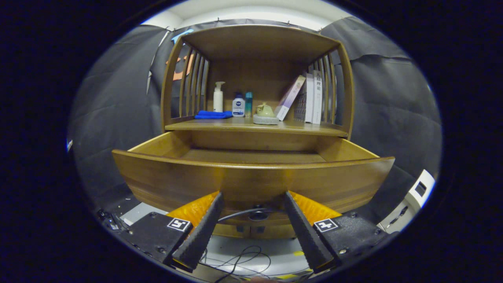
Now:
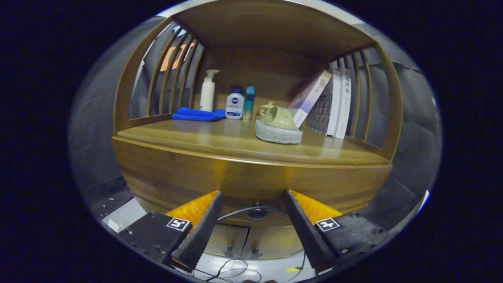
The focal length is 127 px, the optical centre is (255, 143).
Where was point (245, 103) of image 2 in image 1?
[246, 104]
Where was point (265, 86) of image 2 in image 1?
[260, 90]
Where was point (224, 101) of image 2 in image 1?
[230, 104]
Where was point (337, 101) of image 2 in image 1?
[311, 97]
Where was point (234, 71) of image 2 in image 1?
[235, 81]
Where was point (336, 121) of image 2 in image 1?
[312, 111]
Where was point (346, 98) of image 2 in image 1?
[317, 94]
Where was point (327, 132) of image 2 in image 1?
[305, 120]
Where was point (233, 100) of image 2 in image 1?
[237, 103]
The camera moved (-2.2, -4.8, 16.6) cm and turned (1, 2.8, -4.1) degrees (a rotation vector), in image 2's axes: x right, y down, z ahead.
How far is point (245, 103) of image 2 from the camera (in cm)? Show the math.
Same point in image 1: (246, 104)
Lens distortion: too large to triangulate
Depth ~ 41.6 cm
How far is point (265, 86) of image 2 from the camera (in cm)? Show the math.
Same point in image 1: (260, 90)
Lens distortion: too large to triangulate
Depth ~ 43.3 cm
